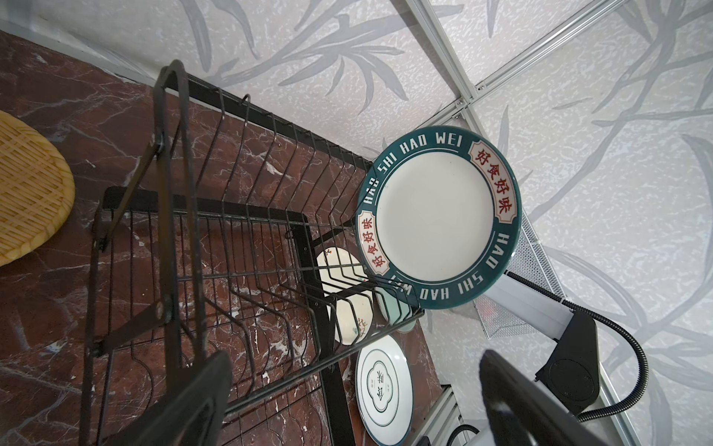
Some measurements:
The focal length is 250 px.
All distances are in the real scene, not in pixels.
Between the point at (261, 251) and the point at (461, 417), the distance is 76 centimetres.
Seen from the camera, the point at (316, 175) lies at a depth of 67 centimetres.
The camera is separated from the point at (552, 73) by 65 centimetres.
